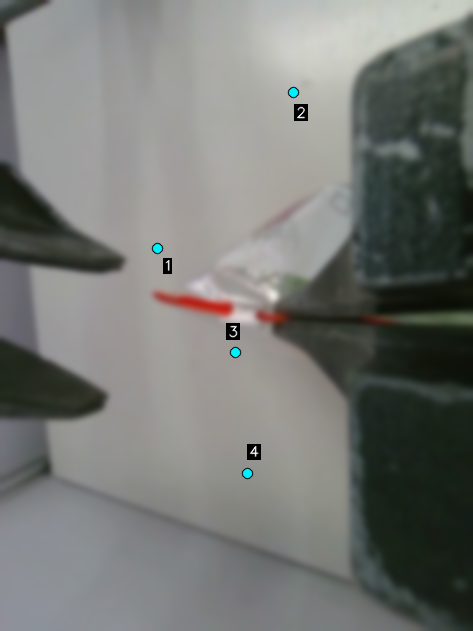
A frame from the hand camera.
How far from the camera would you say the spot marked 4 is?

0.468 metres, roughly.

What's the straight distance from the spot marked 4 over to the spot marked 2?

About 0.428 metres, straight-line.

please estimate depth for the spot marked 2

The spot marked 2 sits about 0.377 metres away.

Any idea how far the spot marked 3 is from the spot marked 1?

I get 0.163 metres.

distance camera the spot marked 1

It's roughly 0.481 metres from the lens.

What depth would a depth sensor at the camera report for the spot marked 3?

It's 0.451 metres away.

